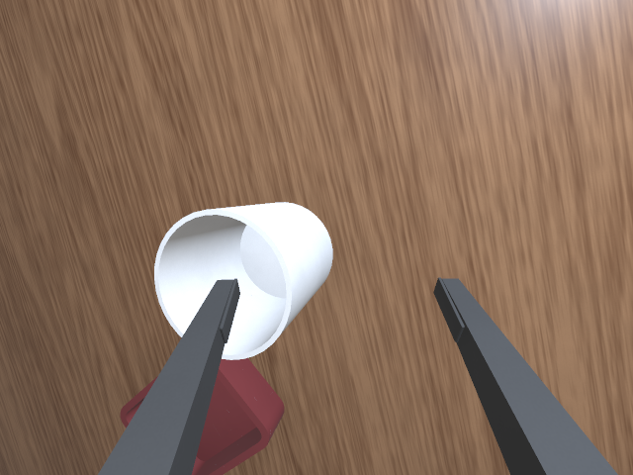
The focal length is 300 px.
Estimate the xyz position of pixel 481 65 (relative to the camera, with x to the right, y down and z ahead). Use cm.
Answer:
(11.1, -11.6, 20.6)

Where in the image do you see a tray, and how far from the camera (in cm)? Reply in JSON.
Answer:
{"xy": [228, 419], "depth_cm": 30.5}

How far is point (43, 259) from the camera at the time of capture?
34.6 centimetres

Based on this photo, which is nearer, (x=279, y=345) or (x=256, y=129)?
(x=256, y=129)

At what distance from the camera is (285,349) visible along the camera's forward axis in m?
0.279

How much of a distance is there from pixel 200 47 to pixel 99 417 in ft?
1.369

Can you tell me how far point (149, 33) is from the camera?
268mm

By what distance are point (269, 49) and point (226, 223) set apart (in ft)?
0.467

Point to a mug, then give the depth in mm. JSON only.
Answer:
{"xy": [247, 260], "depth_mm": 271}

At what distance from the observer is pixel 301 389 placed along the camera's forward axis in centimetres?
28.1

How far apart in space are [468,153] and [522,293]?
10.8cm

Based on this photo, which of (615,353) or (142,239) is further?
(142,239)

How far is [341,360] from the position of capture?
26.6 cm

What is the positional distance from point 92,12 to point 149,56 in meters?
0.074

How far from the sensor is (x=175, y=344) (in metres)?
0.313

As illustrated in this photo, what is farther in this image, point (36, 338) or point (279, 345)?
point (36, 338)

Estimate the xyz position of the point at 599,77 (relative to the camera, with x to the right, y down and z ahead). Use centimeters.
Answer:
(17.7, -10.0, 19.0)

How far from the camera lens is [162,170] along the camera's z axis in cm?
28.6

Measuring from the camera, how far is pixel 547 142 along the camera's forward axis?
0.202 metres
